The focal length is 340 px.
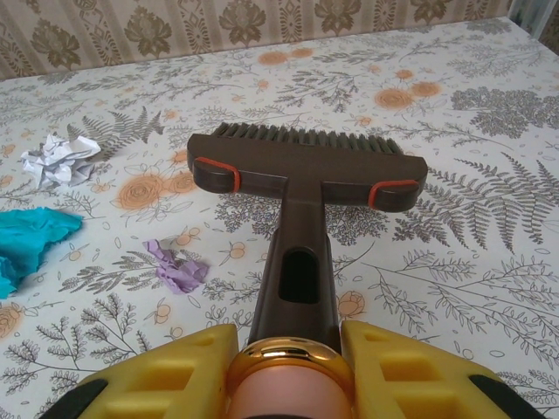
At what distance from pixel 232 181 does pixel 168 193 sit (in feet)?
0.498

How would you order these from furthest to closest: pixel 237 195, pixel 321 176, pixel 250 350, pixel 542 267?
pixel 237 195, pixel 542 267, pixel 321 176, pixel 250 350

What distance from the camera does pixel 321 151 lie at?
0.676 feet

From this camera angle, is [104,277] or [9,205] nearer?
[104,277]

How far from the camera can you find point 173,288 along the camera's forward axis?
247 millimetres

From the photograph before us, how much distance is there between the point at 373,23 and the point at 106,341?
53.8cm

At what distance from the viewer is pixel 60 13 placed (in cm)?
47.5

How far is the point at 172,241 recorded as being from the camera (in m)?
0.276

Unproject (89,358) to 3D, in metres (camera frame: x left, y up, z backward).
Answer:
(0.125, -0.097, -0.219)

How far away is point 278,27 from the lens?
51.2 cm

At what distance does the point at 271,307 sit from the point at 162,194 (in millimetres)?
247

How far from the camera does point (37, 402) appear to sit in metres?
0.205

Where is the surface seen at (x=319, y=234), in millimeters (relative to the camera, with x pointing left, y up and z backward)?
(-14, -9, -128)

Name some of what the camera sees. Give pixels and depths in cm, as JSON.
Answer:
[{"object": "dark brush", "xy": [306, 166], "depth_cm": 19.0}, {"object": "teal wad", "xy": [31, 240], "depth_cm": 27.2}, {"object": "small lilac scrap", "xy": [179, 266], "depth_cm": 25.7}]

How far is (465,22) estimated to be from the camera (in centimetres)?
48.1

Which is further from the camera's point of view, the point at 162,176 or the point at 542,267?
the point at 162,176

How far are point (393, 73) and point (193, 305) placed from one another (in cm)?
34.8

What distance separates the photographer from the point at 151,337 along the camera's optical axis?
0.225m
